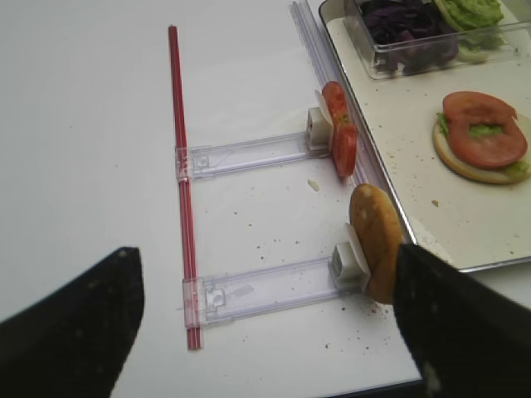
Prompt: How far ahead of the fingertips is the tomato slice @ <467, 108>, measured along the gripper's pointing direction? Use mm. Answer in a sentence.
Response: The forward distance from the fingertips along the tool axis to the tomato slice @ <467, 108> is 284 mm.

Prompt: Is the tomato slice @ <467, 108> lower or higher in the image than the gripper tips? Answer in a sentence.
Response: In the image, the tomato slice @ <467, 108> appears higher than the gripper tips.

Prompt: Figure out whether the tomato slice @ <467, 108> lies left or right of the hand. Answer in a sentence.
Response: In the photo, the tomato slice @ <467, 108> is found to the right of the gripper.

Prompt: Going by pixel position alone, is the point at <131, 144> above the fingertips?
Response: Yes.

